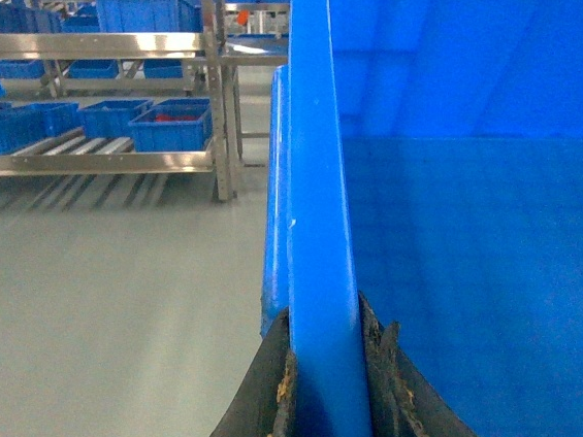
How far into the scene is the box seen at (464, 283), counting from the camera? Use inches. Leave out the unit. 10.5
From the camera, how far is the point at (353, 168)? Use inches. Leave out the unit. 12.4
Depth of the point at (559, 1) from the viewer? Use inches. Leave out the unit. 9.3
